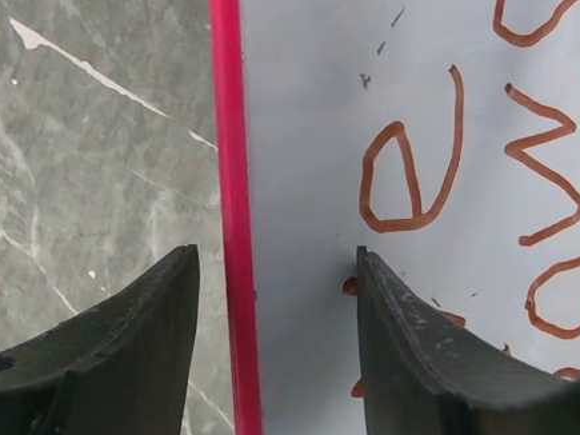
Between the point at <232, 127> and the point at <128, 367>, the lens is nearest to the point at <128, 367>.
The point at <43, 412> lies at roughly 6cm from the camera.
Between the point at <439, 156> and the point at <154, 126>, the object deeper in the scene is the point at <154, 126>.
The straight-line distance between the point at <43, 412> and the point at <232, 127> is 8cm.
